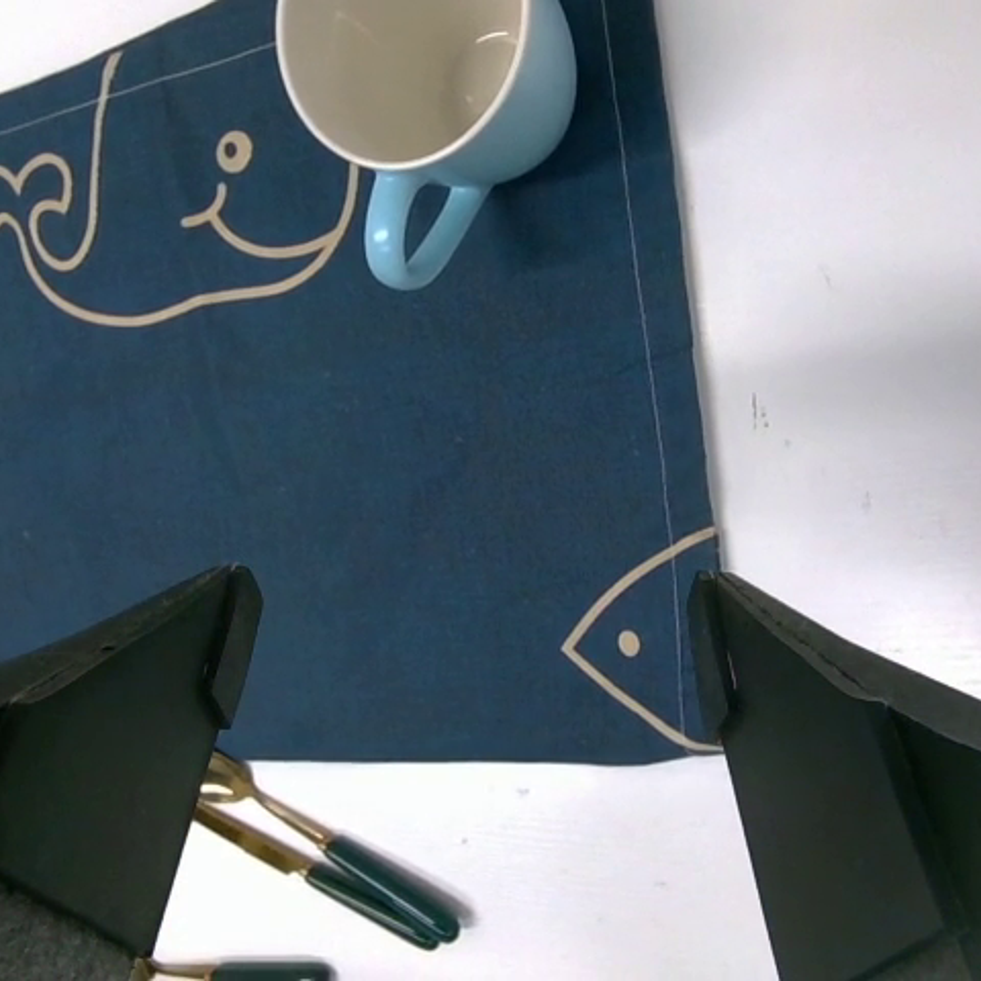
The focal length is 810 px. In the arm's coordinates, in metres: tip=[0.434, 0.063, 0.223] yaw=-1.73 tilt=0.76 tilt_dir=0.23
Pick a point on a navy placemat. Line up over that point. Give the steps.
Navy placemat: at (158, 377)
Spot straight below the gripper: (653, 451)
Offset right in the image ≈ -0.252 m
Offset up in the image ≈ 0.027 m
Image right, in the arm's axes = (cos(yaw), sin(yaw)) = (cos(-1.73), sin(-1.73)) = (-0.159, -0.987)
Image up, in the arm's axes = (-sin(yaw), cos(yaw)) = (0.987, -0.159)
Move = offset right · image right + offset up · image up = -0.252 · (-0.159, -0.987) + 0.027 · (0.987, -0.159) = (0.067, 0.244) m
Goal = tip + move = (0.434, 0.063) + (0.067, 0.244) = (0.501, 0.307) m
Length of the move = √(0.067² + 0.244²) = 0.253 m
Lined up before the move (within 0.02 m)? 0.253 ≥ 0.02, so no
